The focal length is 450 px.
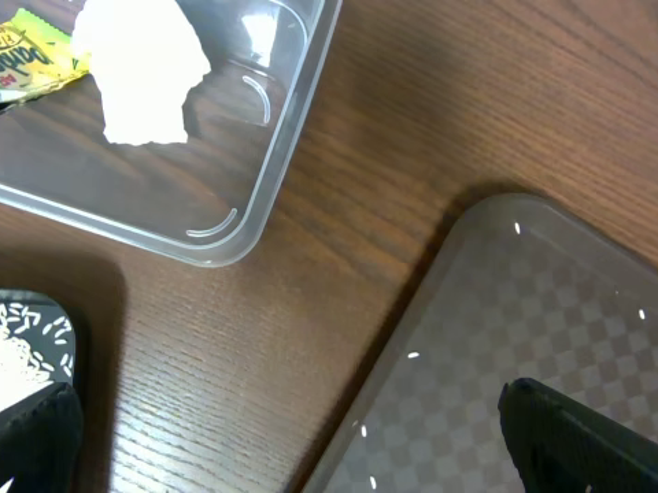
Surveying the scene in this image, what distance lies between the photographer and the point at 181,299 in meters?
0.24

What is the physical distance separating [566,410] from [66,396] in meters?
0.09

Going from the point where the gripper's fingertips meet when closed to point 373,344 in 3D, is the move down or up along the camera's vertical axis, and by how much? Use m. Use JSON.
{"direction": "down", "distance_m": 0.023}

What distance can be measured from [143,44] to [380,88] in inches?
5.48

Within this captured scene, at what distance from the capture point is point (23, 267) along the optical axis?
231 millimetres

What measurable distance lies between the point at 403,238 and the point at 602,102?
0.541ft

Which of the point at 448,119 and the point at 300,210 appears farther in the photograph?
the point at 448,119

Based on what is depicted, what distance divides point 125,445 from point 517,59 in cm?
33.3

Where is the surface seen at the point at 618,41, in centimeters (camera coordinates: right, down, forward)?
(19.2, -13.7, 31.1)

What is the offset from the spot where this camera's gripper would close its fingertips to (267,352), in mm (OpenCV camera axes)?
(-26, 26, 156)

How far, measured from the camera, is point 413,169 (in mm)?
277

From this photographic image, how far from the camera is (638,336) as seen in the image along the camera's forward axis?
0.947 ft

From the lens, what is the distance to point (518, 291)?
10.93 inches

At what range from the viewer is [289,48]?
27.0 cm

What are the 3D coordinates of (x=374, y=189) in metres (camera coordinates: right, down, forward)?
(0.027, -0.034, 0.271)

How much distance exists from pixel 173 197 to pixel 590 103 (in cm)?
27.2

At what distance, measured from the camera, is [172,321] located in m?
0.24

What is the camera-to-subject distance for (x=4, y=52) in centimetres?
20.9

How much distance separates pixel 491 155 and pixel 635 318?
0.13m

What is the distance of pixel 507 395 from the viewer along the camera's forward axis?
0.314 feet

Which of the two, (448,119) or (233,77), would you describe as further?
(448,119)

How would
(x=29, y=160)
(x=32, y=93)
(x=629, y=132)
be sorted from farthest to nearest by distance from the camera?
1. (x=629, y=132)
2. (x=29, y=160)
3. (x=32, y=93)

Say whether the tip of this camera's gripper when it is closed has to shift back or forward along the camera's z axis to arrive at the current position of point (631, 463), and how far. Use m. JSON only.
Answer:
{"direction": "back", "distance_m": 0.028}

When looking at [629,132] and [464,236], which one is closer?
[464,236]

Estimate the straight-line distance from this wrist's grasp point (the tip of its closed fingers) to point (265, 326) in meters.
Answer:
0.16

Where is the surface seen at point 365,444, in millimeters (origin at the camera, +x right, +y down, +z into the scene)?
(20, 112, 254)

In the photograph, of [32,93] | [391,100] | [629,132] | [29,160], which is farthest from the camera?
[629,132]
